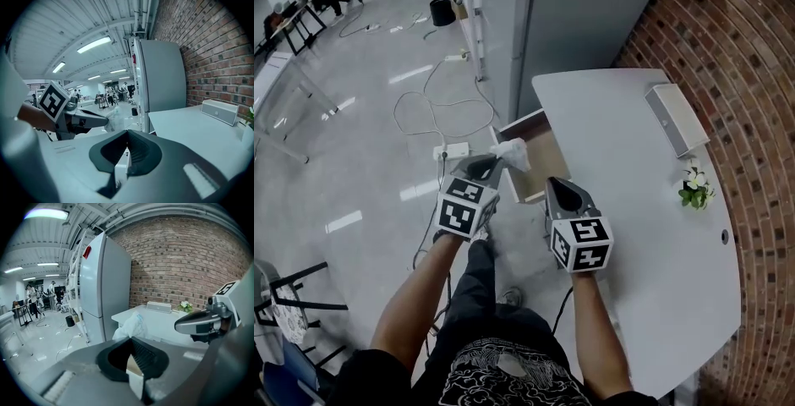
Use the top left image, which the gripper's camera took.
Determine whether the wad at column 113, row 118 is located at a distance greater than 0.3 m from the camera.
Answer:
No.
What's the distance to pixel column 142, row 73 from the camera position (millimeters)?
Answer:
Somewhere near 547 mm.
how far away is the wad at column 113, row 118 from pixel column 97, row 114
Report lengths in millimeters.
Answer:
That's roughly 54 mm.
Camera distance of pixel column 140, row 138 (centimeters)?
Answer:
Roughly 7.4 cm from the viewpoint.
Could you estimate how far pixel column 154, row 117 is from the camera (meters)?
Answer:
It's about 0.362 m away.
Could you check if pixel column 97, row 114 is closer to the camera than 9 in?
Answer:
Yes.
